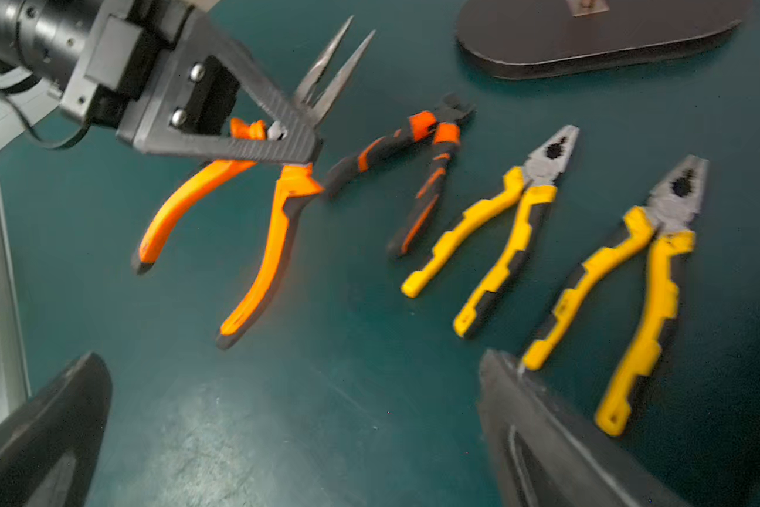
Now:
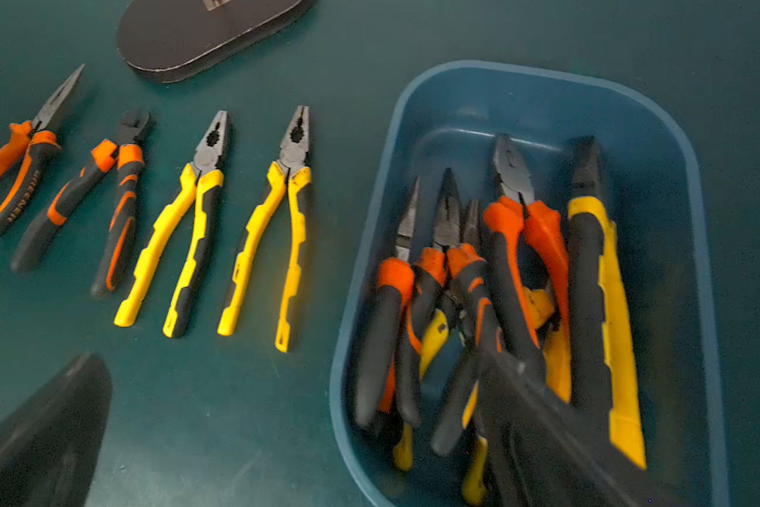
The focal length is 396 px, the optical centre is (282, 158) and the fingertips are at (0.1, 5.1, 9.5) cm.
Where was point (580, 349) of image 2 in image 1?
out of view
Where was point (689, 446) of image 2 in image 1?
out of view
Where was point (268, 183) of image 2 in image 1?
[624, 227]
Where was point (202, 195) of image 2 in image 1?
[529, 205]
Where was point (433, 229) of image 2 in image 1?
out of view
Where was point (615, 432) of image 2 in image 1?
out of view
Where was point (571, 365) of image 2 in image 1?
out of view
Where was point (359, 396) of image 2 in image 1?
out of view
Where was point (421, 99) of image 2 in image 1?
out of view
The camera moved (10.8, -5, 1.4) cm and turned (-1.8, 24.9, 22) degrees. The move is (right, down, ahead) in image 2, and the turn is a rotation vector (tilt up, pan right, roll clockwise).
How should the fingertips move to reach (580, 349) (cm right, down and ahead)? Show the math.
In image 1: out of view, so can't triangulate
Estimated depth ≈ 20.5 cm
Right of the camera ≈ 15.4 cm
Down from the camera ≈ 9.3 cm
From the fingertips = (right, down, depth) - fingertips = (15.4, 9.3, 20.5) - (0.1, 5.1, 9.5) = (15.3, 4.2, 11.0) cm
Would closing now pinch that exact spot? no
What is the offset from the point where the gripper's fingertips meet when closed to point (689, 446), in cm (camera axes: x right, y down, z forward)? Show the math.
In image 1: out of view, so can't triangulate
Estimated depth ≈ 18.2 cm
Right of the camera ≈ 18.8 cm
Down from the camera ≈ 12.5 cm
From the fingertips = (right, down, depth) - fingertips = (18.8, 12.5, 18.2) - (0.1, 5.1, 9.5) = (18.7, 7.4, 8.7) cm
Would closing now pinch that exact spot? no
